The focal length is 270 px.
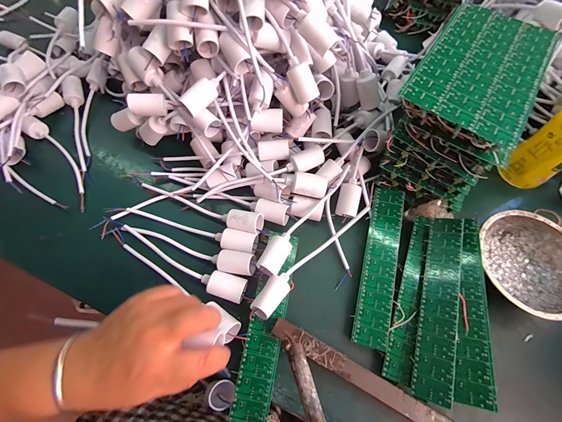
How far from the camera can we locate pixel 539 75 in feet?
0.902

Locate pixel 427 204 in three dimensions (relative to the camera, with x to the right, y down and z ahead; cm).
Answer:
(19.8, -0.9, 36.1)

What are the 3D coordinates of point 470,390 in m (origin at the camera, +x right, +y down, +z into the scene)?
(0.188, 0.178, 0.264)

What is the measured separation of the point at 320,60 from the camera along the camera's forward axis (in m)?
0.356

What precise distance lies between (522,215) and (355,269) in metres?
0.224

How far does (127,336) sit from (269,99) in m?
0.307

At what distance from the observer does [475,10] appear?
12.61 inches

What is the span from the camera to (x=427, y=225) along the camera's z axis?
1.154 feet

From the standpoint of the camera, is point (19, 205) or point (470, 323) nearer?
point (470, 323)

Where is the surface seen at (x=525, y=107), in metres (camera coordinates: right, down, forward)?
(0.235, -0.100, 0.256)

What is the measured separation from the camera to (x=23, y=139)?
16.29 inches

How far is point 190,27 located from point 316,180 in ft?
0.769

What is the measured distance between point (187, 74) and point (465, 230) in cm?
43.4

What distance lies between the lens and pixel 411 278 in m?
0.332

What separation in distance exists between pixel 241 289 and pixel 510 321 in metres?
0.334

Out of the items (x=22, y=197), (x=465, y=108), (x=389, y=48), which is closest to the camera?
(x=465, y=108)

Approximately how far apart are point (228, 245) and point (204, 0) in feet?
0.920

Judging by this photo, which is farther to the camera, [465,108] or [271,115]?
[271,115]

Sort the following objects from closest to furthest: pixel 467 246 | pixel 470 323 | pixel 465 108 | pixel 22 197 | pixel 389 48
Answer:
1. pixel 465 108
2. pixel 470 323
3. pixel 467 246
4. pixel 22 197
5. pixel 389 48

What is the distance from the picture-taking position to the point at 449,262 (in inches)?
12.37

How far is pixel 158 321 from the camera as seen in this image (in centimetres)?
21.7

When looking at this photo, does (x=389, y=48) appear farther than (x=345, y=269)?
Yes

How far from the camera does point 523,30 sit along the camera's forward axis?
1.006 feet
